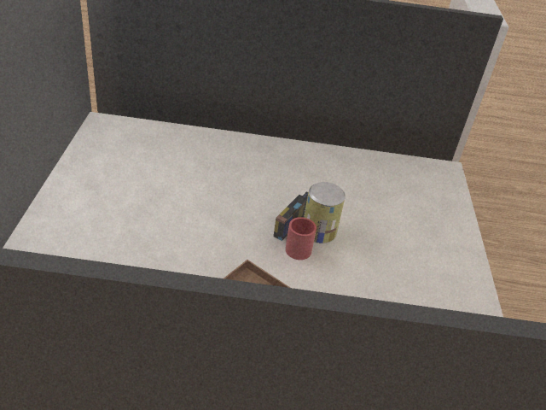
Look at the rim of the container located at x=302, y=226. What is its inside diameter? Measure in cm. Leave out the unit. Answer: 4.6
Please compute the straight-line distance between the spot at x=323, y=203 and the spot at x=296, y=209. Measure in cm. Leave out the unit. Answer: 8.0
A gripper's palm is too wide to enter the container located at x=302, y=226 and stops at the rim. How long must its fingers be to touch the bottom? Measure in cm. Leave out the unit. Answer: 6.3
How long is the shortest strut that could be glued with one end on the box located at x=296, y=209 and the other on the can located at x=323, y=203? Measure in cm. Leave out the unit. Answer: 1.1
